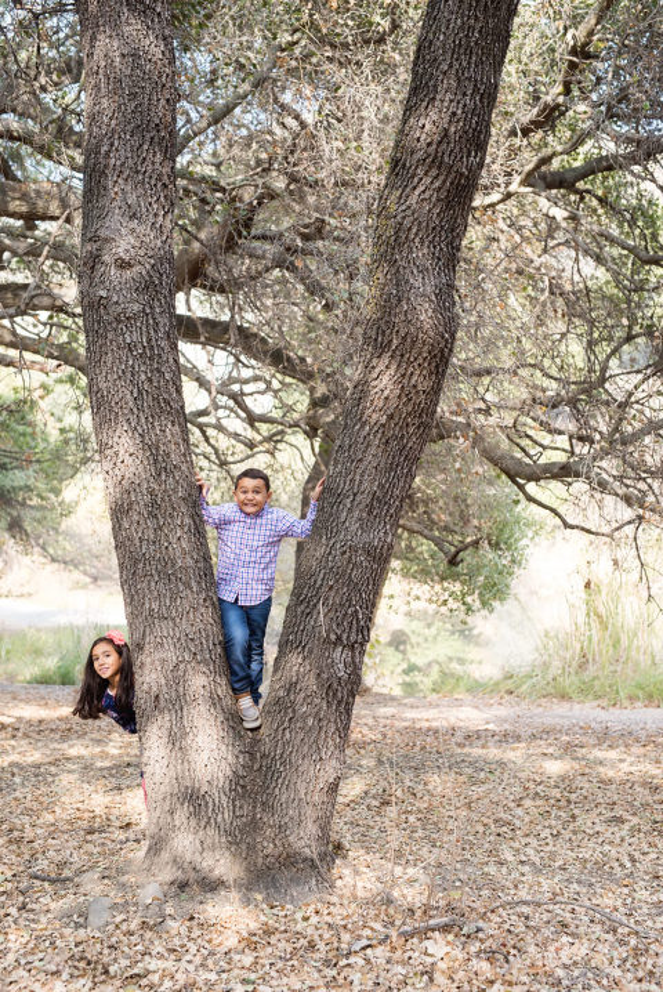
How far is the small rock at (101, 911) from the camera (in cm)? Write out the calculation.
Edge pixels: (99, 896), (99, 929)
Real size ≈ 10.9 cm
Apparent size = 929 - 896 = 33 px
Focal length ≈ 900 px
Depth = focal length · real size / apparent size = 900 · 10.9 / 33 = 297.3 cm
